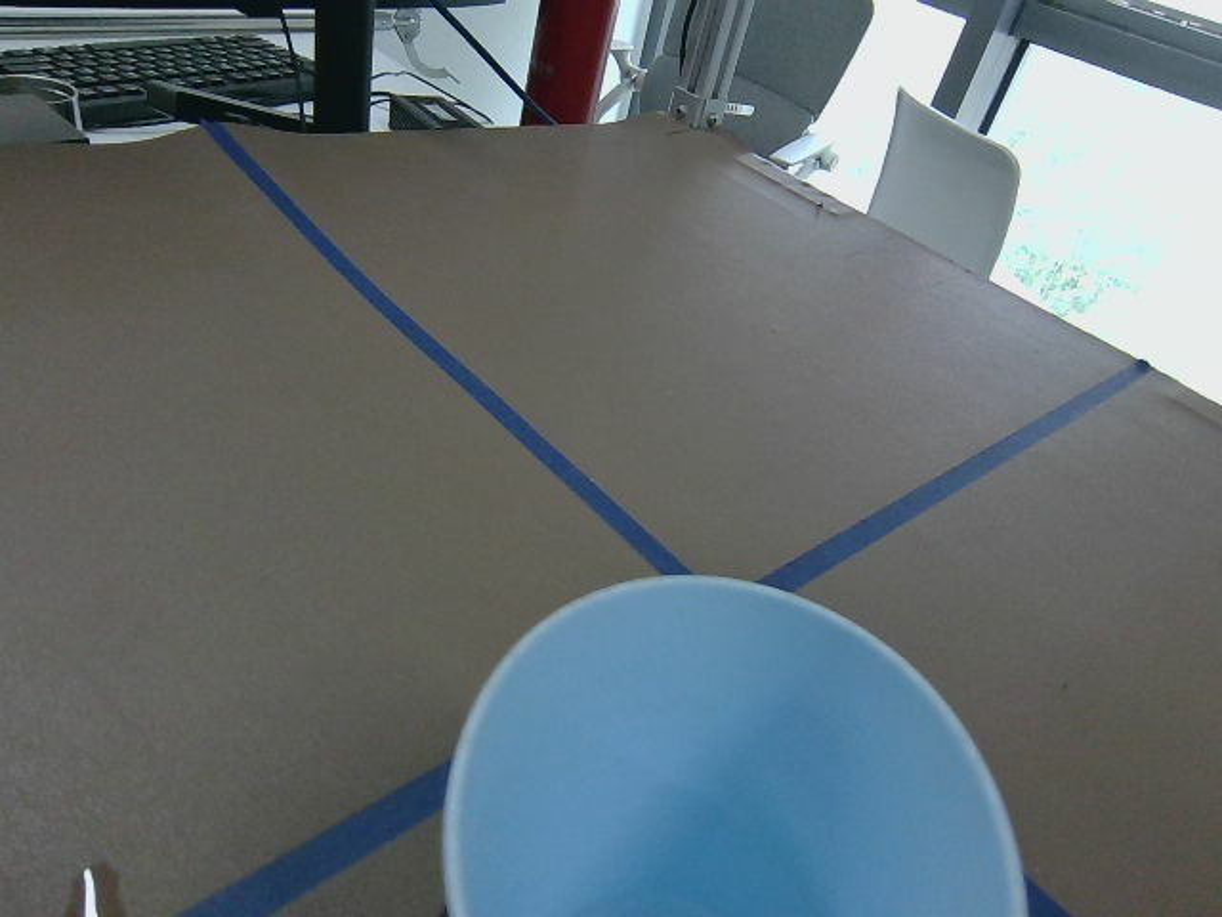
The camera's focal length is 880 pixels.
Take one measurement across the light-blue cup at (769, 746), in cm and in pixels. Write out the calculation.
Real size ≈ 8.5 cm
Opposite edges: (459, 746), (972, 746)
Size in the image = 972 - 459 = 513 px
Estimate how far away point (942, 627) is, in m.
0.302
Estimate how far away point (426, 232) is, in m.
0.452
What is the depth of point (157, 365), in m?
0.316
